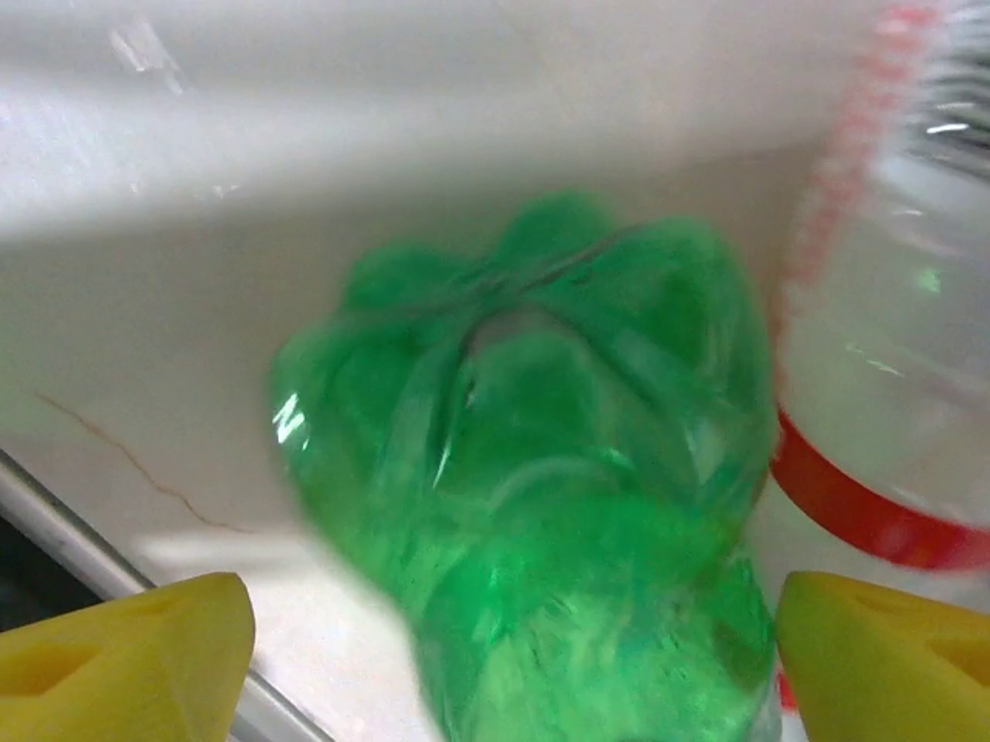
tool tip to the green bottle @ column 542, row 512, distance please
about 1.4 cm
